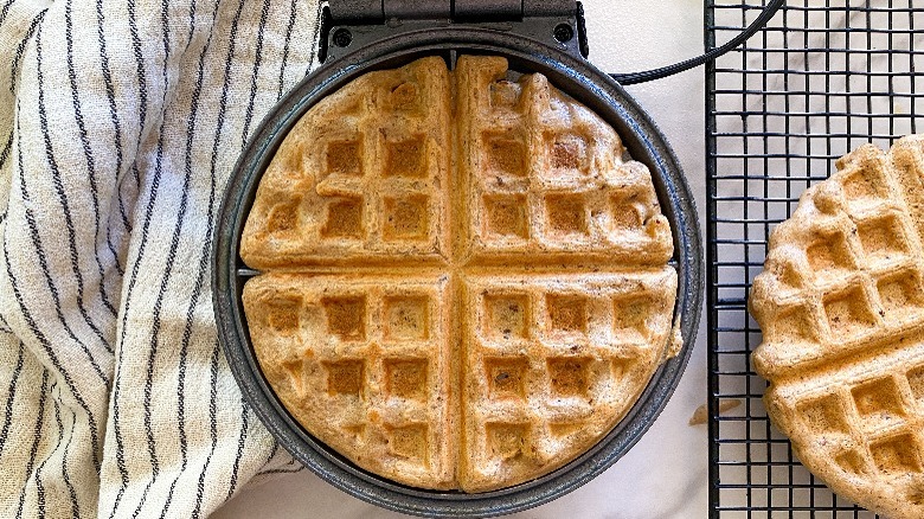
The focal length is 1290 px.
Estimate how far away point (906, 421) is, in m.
0.549
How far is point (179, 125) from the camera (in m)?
0.577
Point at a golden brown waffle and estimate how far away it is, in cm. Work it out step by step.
Pixel: (457, 276)
Opposite edges: (287, 138), (628, 408)
Size in the image = √((628 − 287)² + (408 − 138)²) = 435 px
Real size ≈ 17.5 cm
Distance = focal length × real size / size in the image = 1290 × 17.5 / 435 = 51.9 cm
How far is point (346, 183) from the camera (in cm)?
51.3
